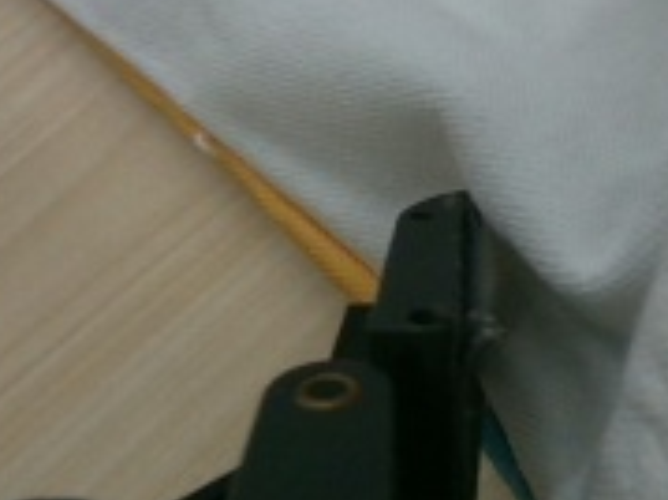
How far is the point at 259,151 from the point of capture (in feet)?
0.547

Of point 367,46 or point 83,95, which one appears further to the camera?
point 83,95

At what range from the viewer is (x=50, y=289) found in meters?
0.174

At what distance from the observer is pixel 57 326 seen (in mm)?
169

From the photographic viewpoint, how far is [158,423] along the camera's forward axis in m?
0.150

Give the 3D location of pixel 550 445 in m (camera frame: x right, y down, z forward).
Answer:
(0.027, 0.024, 0.098)

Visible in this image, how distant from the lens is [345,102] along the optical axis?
0.145m

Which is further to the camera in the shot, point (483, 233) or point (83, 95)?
point (83, 95)

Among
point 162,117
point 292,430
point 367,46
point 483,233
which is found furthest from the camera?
point 162,117

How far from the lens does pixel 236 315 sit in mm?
153

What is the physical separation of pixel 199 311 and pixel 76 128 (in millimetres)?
62

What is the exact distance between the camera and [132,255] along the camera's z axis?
0.169m

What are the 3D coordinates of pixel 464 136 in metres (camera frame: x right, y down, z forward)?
(0.020, -0.017, 0.120)

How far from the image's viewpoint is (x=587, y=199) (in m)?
0.105

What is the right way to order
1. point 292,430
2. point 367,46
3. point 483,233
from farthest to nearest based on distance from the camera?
point 367,46, point 483,233, point 292,430

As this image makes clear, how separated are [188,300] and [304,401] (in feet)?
0.295

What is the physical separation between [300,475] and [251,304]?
90 millimetres

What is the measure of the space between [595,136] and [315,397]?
6.6 centimetres

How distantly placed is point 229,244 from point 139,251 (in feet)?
0.063

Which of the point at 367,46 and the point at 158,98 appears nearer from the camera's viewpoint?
the point at 367,46

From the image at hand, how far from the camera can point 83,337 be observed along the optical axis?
16.5 cm

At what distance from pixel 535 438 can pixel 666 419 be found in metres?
0.030

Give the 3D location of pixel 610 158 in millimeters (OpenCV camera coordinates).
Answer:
(40, -13, 111)
